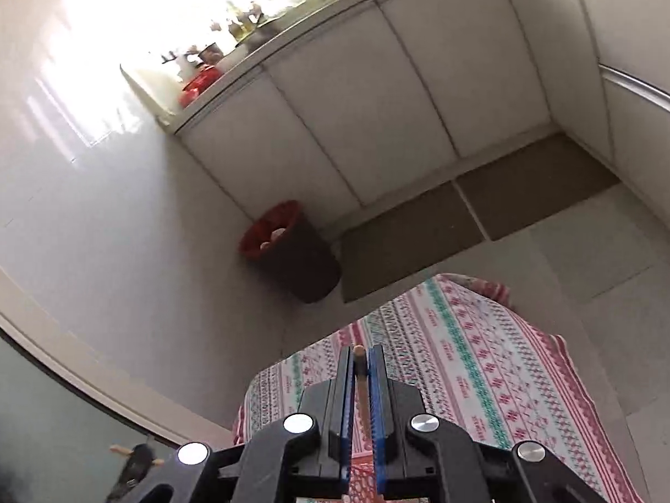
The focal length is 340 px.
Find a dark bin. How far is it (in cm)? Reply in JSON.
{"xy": [298, 259], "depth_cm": 108.2}
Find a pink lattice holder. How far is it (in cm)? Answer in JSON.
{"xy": [362, 498], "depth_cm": 34.4}
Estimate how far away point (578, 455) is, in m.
0.31
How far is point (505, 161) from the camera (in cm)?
114.8
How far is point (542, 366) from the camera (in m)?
0.42
